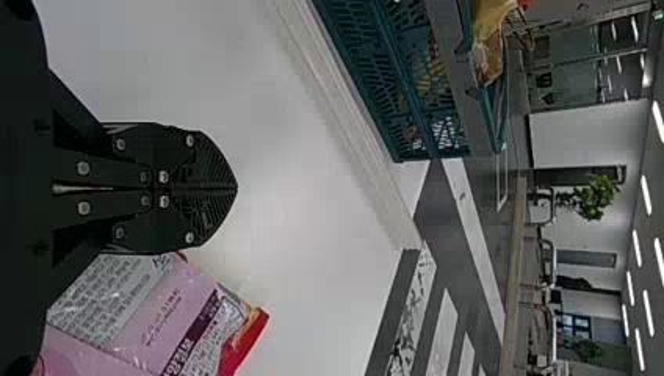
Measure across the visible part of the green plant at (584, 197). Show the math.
Physical size ≈ 85.3 cm
Opposite edges: (576, 210), (600, 176)
Apparent size = √((600 - 576)² + (210 - 176)²) = 42 px
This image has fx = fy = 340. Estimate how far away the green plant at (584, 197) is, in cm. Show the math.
Depth = focal length · physical size / apparent size = 340 · 85.3 / 42 = 690.5 cm
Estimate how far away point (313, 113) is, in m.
0.391
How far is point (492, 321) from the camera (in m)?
4.969
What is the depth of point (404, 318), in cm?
238.1
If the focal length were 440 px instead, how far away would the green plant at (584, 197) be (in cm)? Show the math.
Depth = focal length · physical size / apparent size = 440 · 85.3 / 42 = 893.6 cm
